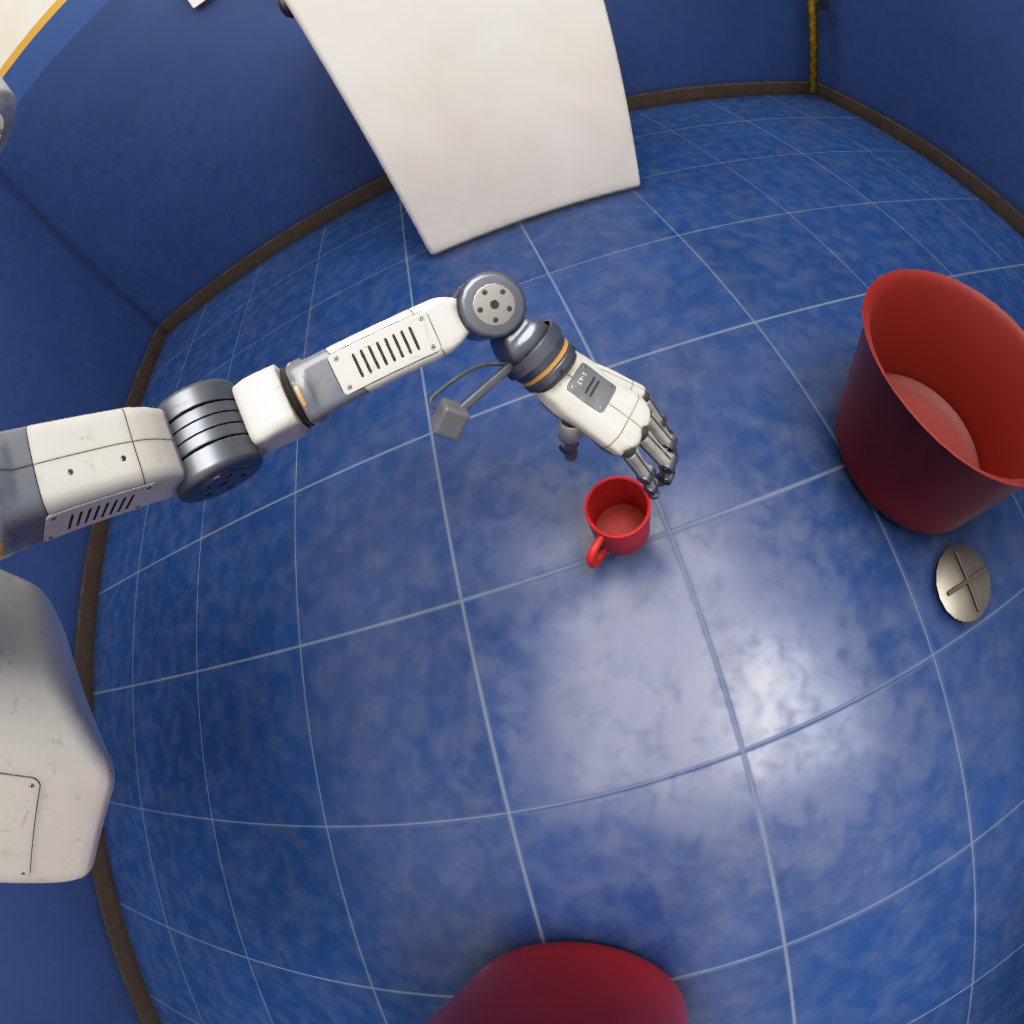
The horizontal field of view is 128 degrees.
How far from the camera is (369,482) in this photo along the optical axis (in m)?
0.82

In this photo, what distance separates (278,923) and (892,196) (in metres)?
2.25

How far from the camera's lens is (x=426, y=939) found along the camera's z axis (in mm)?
467

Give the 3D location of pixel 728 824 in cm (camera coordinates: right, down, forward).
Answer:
(27.6, 39.9, 44.3)

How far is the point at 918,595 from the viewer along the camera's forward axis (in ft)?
1.53

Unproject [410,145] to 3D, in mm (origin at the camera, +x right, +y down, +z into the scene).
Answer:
(-226, -818, 775)

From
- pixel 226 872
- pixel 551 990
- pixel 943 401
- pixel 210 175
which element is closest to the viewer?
pixel 551 990

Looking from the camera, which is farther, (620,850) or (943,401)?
(943,401)

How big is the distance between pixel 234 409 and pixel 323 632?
20.37 inches

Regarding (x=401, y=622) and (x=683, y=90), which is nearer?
(x=401, y=622)

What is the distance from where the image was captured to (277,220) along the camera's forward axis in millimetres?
1371

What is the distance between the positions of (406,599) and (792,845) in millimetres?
675

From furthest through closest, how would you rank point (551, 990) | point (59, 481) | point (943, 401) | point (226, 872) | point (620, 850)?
point (226, 872)
point (943, 401)
point (620, 850)
point (551, 990)
point (59, 481)

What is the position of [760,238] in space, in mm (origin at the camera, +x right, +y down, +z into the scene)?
(560, -616, 797)

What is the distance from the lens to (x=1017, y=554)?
1.350 feet

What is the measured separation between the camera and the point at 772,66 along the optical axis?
39.88 inches

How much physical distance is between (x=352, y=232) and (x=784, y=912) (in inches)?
78.24

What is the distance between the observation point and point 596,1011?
0.25 meters

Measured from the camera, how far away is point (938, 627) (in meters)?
0.44

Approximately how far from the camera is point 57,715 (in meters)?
0.18

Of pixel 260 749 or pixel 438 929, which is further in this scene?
pixel 260 749

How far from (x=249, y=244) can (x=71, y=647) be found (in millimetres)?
1601

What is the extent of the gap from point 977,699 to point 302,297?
5.979 feet
